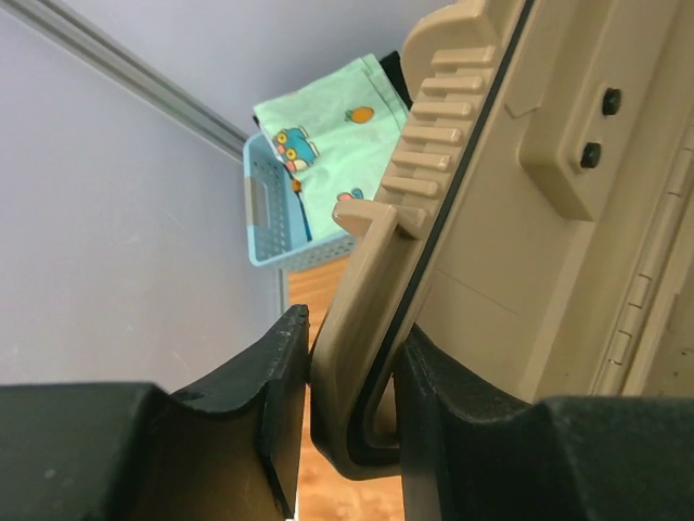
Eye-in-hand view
the depth at the spot at [266, 121]? No need to be exact.
58 cm
The spot at [84, 377] and the spot at [458, 307]: which of them is farther from the lens?
the spot at [84, 377]
Now find how far the spot at [396, 104] is from the spot at [84, 377]. No need to be exact.
48 cm
Work out how far the spot at [284, 111] is from the camera's viewpoint. No need to be exact.
57 cm
closer to camera: the spot at [240, 474] or the spot at [396, 104]?
the spot at [240, 474]
the depth at the spot at [392, 32]? No need to be exact.
53 cm
